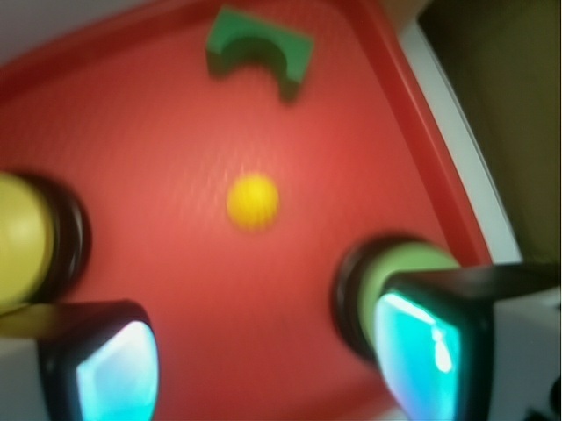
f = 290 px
3D distance between the toy corn seen at (253, 200) and the green block seen at (256, 52) (inches)	3.9
nearer of the toy corn seen at (253, 200) and point (333, 211)	toy corn seen at (253, 200)
3D dist point (169, 292) to point (83, 42) (inches)	6.7
estimated depth of point (169, 292) (inches)	7.0
measured depth of point (40, 85) (inches)	7.1
estimated depth of the green block seen at (256, 52) (inches)	7.2
3D dist point (40, 85) to point (438, 170) (inches)	10.8
